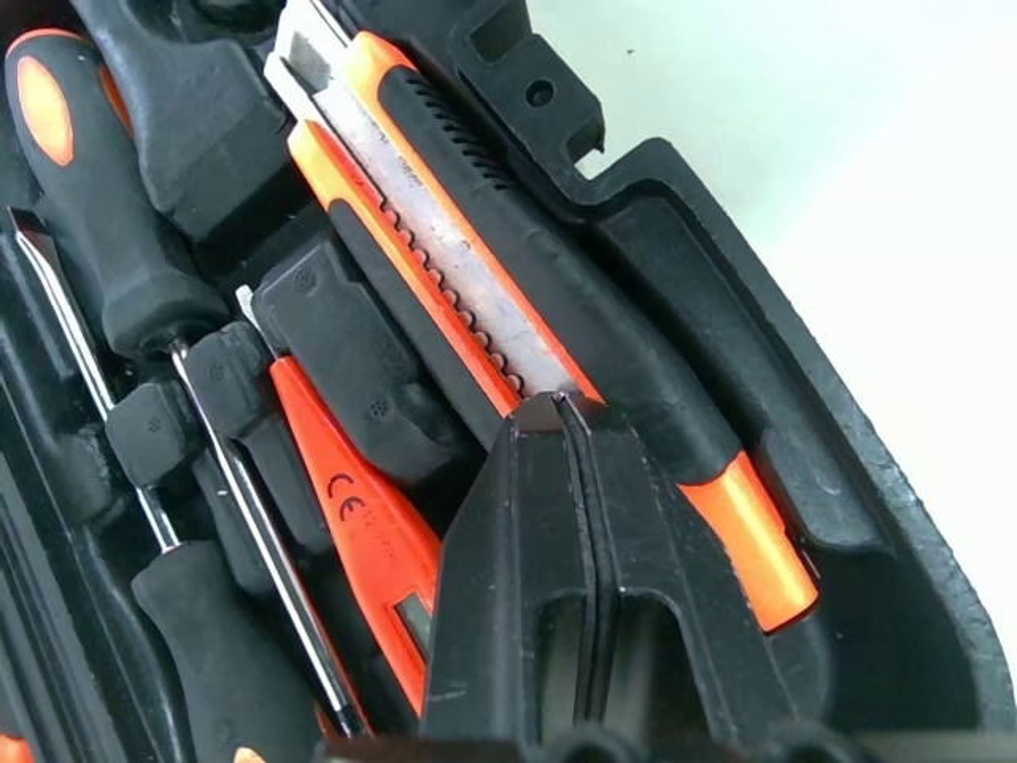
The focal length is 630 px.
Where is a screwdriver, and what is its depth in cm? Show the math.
Position in the image: (386, 544)
Edges: (331, 531), (408, 501)
Apparent span = √((408 − 331)² + (531 − 501)²) = 83 px
Actual span ≈ 1.5 cm
Depth = focal length × actual span / apparent span = 630 × 1.5 / 83 = 11.4 cm
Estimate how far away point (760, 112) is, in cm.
11.9
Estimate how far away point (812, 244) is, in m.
0.11
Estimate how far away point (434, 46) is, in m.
0.12
